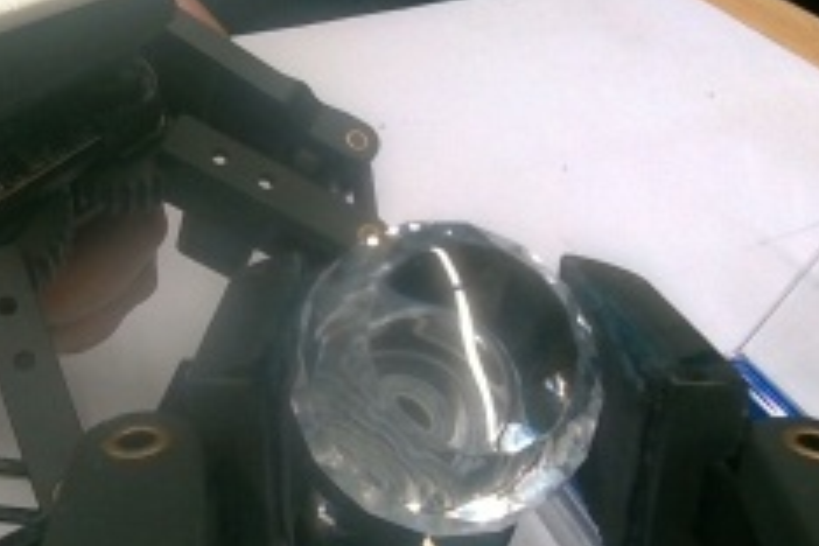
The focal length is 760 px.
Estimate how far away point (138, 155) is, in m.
0.147
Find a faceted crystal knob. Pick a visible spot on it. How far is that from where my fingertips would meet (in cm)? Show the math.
Where the fingertips would meet: at (429, 341), depth ≈ 11.2 cm
Faceted crystal knob: at (446, 393), depth ≈ 8.3 cm
Ahead = object depth - fingertip depth = 8.3 - 11.2 = -2.9 cm
Right of the fingertips ≈ 0.0 cm
Down from the fingertips ≈ 0.4 cm
Distance = √(ahead² + right² + down²) = √((-2.9)² + 0.0² + 0.4²) = 2.9 cm
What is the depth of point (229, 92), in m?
0.156
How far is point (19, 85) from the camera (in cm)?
12.3
